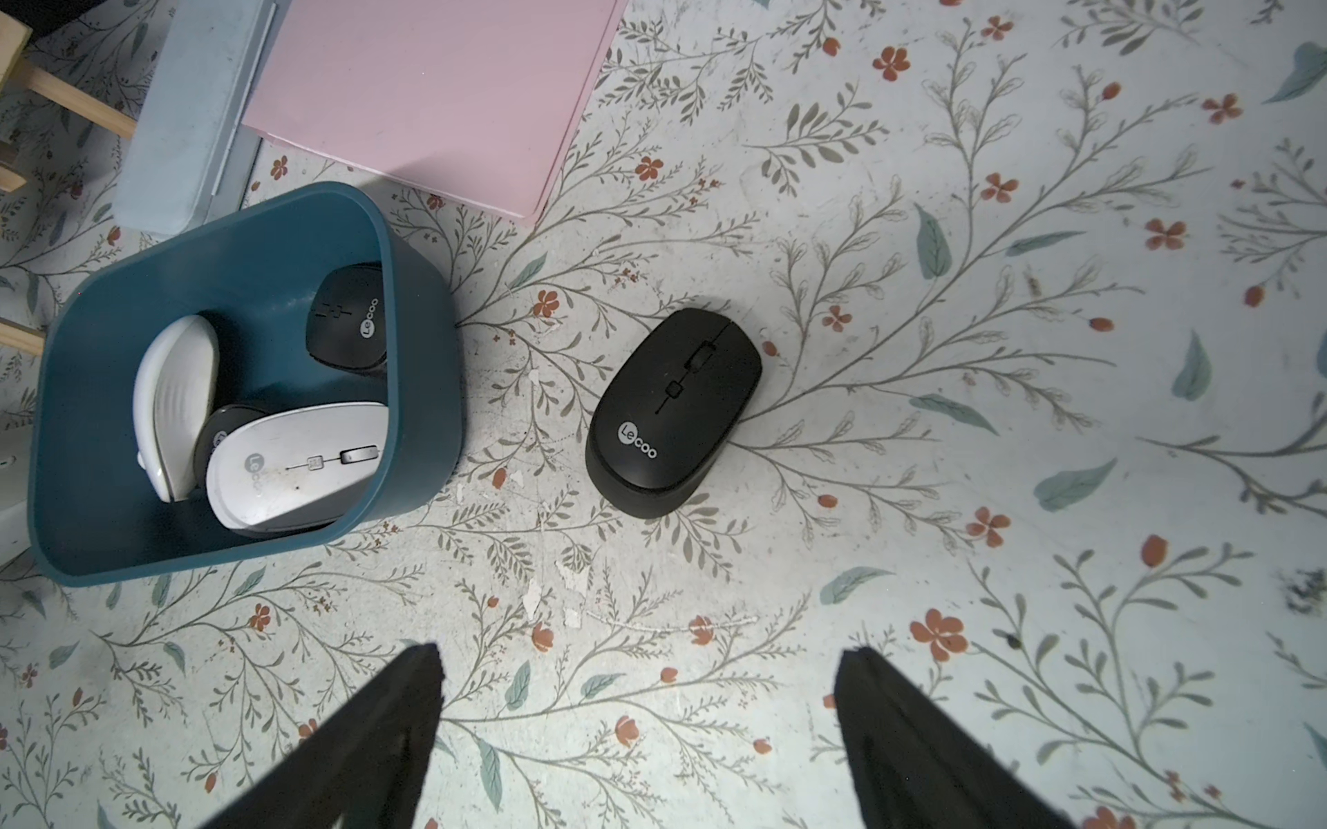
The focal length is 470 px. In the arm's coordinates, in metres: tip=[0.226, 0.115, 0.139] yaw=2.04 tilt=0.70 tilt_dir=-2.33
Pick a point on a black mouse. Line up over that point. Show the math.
Black mouse: pixel (671, 413)
Where the gripper would land: (720, 575)
Gap right in the image: about -0.017 m
Gap up in the image: about 0.067 m
Image right, in the arm's axes = (cos(yaw), sin(yaw)) = (cos(2.04), sin(2.04)) = (-0.452, 0.892)
Image up, in the arm's axes = (-sin(yaw), cos(yaw)) = (-0.892, -0.452)
Move = gap right * image right + gap up * image up = -0.017 * (-0.452, 0.892) + 0.067 * (-0.892, -0.452) = (-0.052, -0.045) m
Goal = tip + move = (0.226, 0.115) + (-0.052, -0.045) = (0.174, 0.070) m
Length of the move = sqrt((-0.052)^2 + (-0.045)^2) = 0.069 m
Lined up before the move (within 0.02 m)? 0.069 >= 0.02, so no
